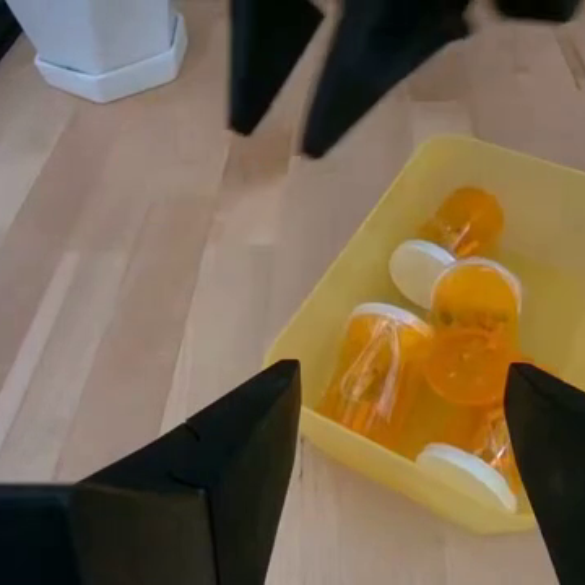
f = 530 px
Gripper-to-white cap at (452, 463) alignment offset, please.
right: 3 centimetres and down: 8 centimetres
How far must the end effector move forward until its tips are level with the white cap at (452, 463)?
7 centimetres
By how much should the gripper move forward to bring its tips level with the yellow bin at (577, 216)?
20 centimetres
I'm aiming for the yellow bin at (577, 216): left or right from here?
right
